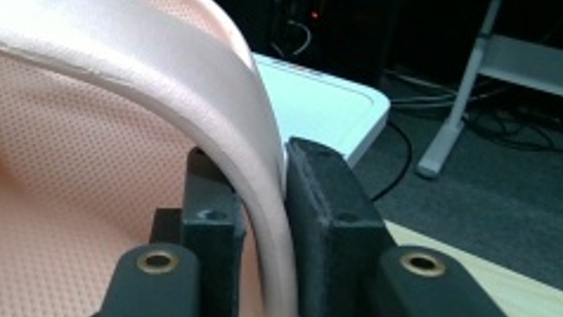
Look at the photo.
farther target (pixel (x=493, y=277), pixel (x=542, y=162)): pixel (x=542, y=162)
farther one between pixel (x=505, y=150) and pixel (x=325, y=183): pixel (x=505, y=150)
pixel (x=202, y=221) / pixel (x=493, y=277) distance (centimeters): 46.4
